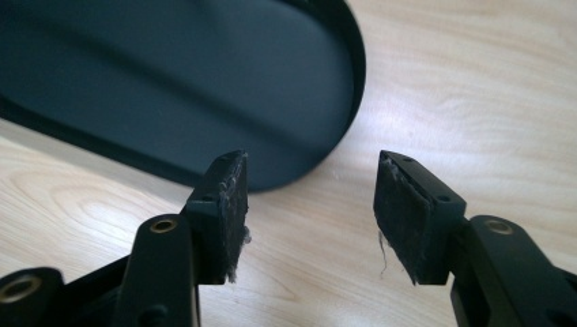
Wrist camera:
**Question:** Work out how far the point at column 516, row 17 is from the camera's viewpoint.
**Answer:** approx. 207 mm

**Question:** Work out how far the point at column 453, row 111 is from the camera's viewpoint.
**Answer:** approx. 198 mm

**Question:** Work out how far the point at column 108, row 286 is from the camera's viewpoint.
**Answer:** approx. 66 mm

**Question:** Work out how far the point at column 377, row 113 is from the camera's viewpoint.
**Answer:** approx. 199 mm

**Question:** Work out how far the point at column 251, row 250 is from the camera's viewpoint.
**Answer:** approx. 188 mm

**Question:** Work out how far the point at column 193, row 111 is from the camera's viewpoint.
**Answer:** approx. 198 mm

